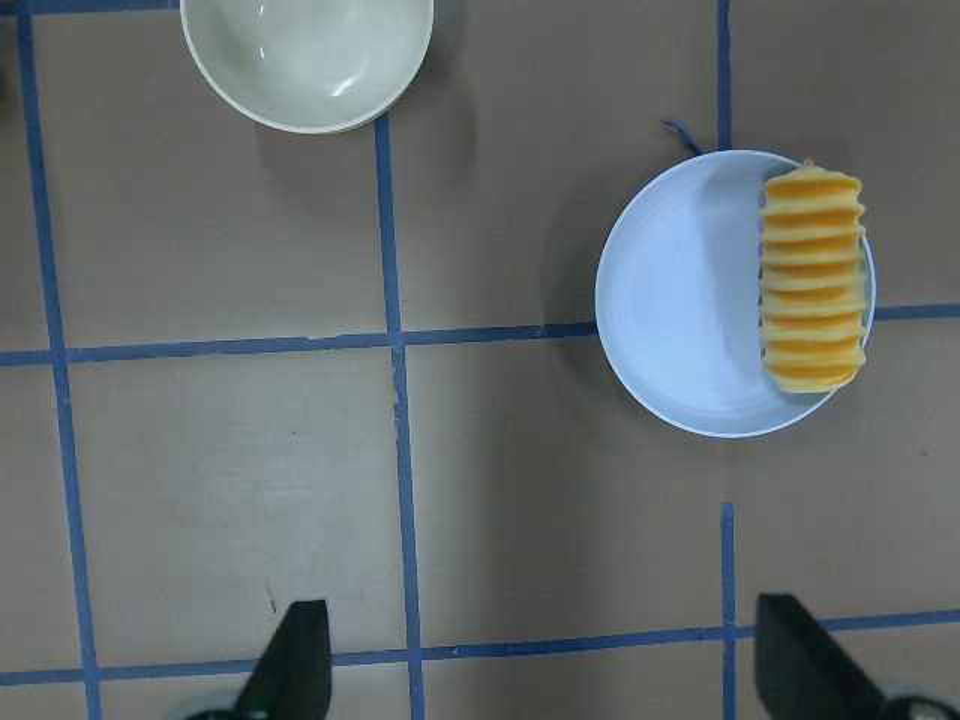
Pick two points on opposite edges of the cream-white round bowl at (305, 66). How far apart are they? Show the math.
Real span: about 13.2 cm
Opposite edges: (198, 66), (419, 66)
Apparent span = 419 - 198 = 221 px
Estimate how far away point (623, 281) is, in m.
0.502
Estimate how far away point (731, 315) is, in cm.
51.4
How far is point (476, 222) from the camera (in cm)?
50.1
